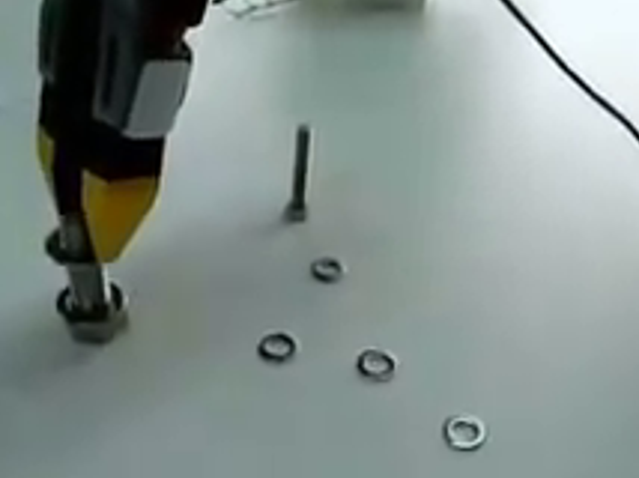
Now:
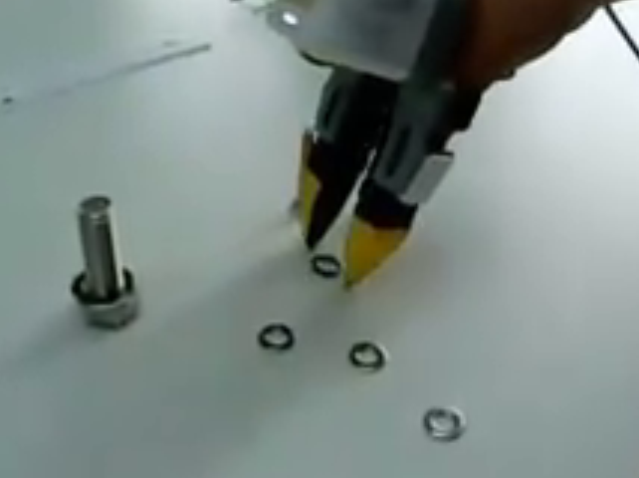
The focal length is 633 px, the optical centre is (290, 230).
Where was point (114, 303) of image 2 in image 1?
[102, 318]
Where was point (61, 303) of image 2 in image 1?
[45, 318]
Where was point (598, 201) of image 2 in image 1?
[601, 198]
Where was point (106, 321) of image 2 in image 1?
[93, 336]
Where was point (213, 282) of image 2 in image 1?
[207, 292]
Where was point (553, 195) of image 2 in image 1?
[555, 193]
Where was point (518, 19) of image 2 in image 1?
moved
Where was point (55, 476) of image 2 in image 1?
out of view
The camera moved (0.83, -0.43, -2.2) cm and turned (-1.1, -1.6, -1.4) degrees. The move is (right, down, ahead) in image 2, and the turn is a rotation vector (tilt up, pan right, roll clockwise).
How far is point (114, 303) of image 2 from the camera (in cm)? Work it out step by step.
Match in image 1: (102, 318)
Lens distortion: small
Corrected for the turn = (102, 318) rotated by (1.1, 1.6, 1.4) degrees = (120, 301)
Parallax in x = 120 - 114 = 6 px, too small to triangulate
Depth ≈ 31.3 cm
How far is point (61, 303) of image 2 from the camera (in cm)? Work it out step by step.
Match in image 1: (45, 318)
Lens distortion: too large to triangulate
Depth ≈ 33.0 cm
